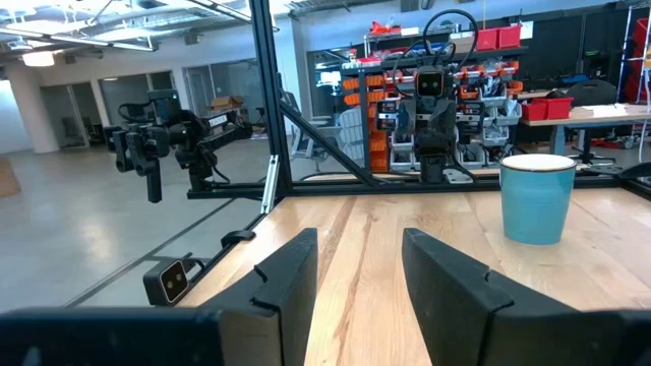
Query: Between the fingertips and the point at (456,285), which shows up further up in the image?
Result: the fingertips
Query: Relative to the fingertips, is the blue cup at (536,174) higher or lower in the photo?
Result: higher
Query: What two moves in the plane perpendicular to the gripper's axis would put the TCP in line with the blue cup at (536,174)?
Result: right 10.6 in, down 3.4 in
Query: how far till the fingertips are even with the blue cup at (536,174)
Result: 12.6 in
